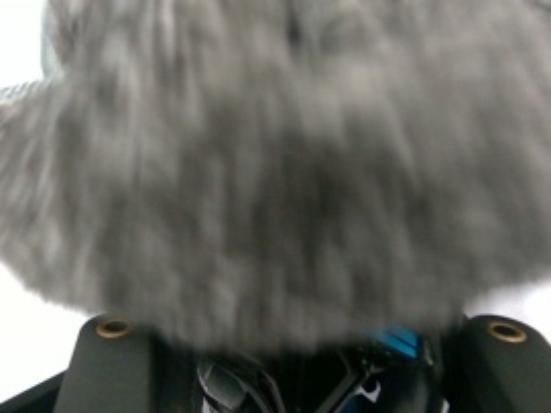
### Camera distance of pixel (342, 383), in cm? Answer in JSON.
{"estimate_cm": 7.3}

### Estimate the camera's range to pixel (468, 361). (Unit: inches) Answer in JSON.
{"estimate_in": 2.7}

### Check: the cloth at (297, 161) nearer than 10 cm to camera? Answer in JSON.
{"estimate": true}

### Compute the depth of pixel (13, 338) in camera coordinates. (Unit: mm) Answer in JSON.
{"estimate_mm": 121}

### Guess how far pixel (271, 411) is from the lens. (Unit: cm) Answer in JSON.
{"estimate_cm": 7.3}

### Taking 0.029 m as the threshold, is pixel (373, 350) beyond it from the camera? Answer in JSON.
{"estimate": true}

